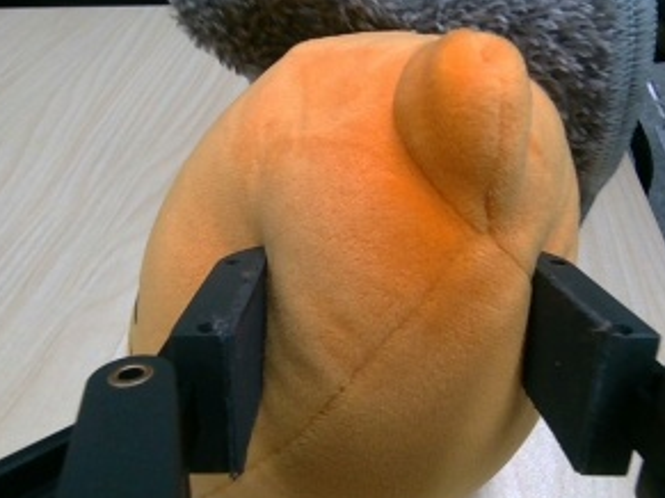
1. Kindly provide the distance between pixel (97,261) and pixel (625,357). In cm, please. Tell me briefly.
That's roughly 23.0 cm.
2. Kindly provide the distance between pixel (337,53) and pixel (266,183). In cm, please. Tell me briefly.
That's roughly 2.9 cm.
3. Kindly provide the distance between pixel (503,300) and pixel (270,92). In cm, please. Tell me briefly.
That's roughly 5.8 cm.
